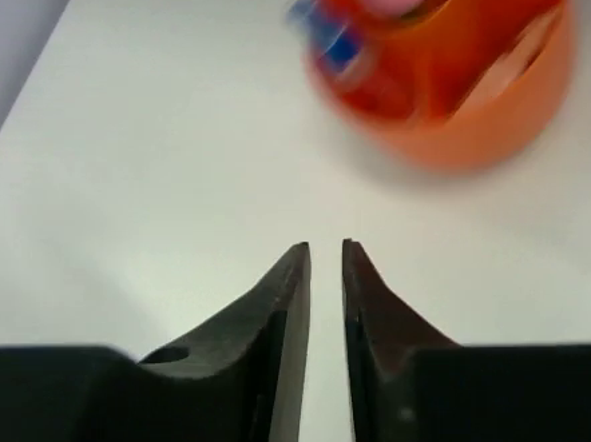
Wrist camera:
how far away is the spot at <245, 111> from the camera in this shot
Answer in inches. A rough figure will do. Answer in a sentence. The camera sees the spot at <245, 111> at a depth of 18 in.
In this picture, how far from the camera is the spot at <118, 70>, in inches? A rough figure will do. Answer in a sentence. The camera is separated from the spot at <118, 70> by 22 in.
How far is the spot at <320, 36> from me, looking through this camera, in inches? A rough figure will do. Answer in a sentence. Relative to the camera, the spot at <320, 36> sits at a depth of 10 in.
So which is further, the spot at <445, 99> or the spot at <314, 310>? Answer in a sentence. As for the spot at <445, 99> and the spot at <314, 310>, the farther away is the spot at <314, 310>.
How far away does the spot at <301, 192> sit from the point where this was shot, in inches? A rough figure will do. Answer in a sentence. The z-distance from the camera to the spot at <301, 192> is 16 in.
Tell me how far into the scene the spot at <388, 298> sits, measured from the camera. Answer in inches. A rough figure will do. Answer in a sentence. The range from the camera to the spot at <388, 298> is 4 in.
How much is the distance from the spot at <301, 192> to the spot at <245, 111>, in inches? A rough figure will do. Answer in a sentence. distance from the spot at <301, 192> to the spot at <245, 111> is roughly 4 in
